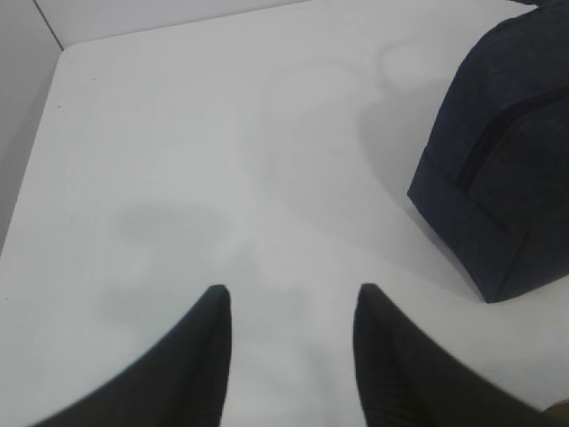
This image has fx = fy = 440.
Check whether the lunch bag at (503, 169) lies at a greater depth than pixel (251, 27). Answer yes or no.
No.

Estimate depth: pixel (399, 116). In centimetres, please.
The camera is 46.5 cm from pixel (399, 116).

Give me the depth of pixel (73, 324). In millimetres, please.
Approximately 383 mm.

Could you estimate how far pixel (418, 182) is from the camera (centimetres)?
35.2 cm.

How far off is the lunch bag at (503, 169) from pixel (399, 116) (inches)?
Looks like 8.6 in.

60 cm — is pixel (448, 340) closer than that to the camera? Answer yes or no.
Yes.

